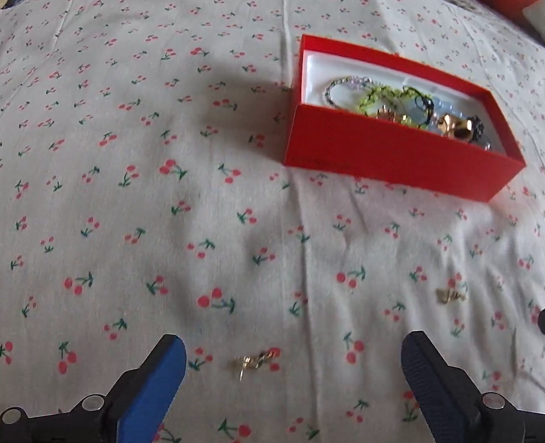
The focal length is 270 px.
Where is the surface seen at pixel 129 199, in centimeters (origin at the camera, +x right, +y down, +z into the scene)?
(-8.8, -1.5, 18.1)

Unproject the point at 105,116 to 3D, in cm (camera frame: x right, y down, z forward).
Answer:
(-13.5, -8.6, 22.0)

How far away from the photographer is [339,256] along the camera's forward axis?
182 mm

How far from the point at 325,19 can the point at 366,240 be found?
0.977 feet

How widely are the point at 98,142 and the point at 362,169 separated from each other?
0.632ft

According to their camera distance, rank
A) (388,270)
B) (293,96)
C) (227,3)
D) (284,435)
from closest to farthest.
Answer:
(284,435), (388,270), (293,96), (227,3)

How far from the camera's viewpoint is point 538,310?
0.17 m

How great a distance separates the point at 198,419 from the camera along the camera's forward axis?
0.13 metres

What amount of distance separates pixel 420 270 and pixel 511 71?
0.44m

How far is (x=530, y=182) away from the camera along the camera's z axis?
0.24 meters

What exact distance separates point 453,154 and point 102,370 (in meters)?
0.25

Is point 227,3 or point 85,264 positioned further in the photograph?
point 227,3

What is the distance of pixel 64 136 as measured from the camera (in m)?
0.21

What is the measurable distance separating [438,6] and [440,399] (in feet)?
1.87

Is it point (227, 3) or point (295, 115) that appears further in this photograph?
point (227, 3)

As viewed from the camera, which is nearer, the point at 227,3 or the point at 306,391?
the point at 306,391

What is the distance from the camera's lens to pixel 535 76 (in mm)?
361

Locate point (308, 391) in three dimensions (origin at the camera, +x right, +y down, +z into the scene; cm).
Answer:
(1.7, 8.4, 14.0)

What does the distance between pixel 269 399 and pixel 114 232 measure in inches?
4.94

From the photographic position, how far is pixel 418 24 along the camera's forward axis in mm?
355

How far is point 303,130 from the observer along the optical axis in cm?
19.1

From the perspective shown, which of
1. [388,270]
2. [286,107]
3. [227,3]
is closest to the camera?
[388,270]

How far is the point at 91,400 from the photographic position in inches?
2.62
